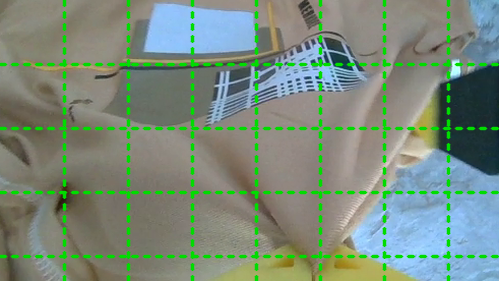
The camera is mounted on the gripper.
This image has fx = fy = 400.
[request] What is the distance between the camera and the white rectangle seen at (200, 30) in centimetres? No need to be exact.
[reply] 25 cm
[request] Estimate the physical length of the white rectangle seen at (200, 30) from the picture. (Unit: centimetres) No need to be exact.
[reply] 7 cm
